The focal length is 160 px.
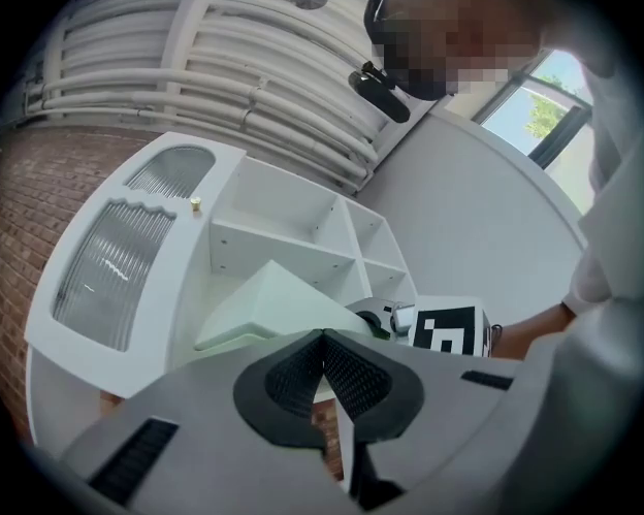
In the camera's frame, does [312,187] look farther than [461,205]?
No

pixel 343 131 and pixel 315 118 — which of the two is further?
pixel 343 131

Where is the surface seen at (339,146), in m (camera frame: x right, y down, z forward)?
(0.155, -1.023, 1.244)

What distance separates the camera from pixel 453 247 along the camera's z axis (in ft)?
2.40

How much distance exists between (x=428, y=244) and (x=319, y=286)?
75.7 cm

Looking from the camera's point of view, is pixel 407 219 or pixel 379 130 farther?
pixel 379 130

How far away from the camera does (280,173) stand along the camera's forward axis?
0.52 meters

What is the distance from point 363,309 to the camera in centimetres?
20.2

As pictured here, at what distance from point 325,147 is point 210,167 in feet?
3.02

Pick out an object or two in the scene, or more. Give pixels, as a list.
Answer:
- slab [271,302]

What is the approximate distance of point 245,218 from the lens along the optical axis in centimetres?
60.4

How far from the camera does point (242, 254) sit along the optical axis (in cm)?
37.5

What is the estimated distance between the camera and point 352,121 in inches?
42.82

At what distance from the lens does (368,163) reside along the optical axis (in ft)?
3.96

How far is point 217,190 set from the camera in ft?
0.97

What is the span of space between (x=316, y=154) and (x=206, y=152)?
2.856ft

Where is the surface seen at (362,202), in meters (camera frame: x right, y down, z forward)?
(0.400, -0.539, 1.456)

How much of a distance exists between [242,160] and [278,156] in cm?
79.5
